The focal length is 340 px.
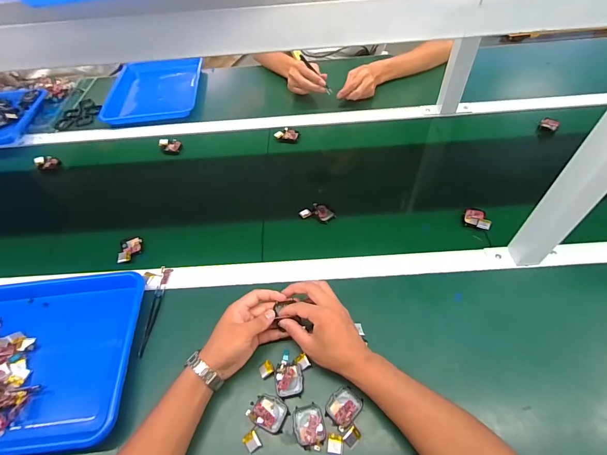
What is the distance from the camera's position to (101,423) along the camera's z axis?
0.436 m

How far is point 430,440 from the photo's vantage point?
1.219ft

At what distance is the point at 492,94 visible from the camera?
1086 millimetres

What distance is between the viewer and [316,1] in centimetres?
28.4

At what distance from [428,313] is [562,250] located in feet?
2.541

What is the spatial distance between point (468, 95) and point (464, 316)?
3.007 ft

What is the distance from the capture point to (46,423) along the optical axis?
1.483ft

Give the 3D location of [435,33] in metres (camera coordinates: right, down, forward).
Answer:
(0.120, -0.177, 0.308)

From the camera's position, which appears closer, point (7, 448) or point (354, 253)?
point (7, 448)

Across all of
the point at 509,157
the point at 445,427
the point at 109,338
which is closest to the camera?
the point at 445,427

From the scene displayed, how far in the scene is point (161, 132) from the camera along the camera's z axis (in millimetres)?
833

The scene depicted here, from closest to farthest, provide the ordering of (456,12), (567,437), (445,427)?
(456,12) → (445,427) → (567,437)

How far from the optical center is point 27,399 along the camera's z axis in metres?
0.461

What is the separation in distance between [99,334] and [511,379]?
59.9cm

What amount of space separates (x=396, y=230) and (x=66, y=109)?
36.64 inches

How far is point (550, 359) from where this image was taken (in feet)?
1.521

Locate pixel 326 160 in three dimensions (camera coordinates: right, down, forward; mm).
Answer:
(82, -242, 1207)

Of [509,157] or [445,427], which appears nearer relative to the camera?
[445,427]

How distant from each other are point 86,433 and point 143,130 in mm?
661

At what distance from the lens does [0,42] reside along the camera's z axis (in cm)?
30.4

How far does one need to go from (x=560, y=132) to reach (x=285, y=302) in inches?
28.05

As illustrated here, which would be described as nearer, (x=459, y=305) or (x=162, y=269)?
(x=459, y=305)

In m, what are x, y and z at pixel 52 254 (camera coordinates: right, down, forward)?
(-0.474, 0.051, 0.638)
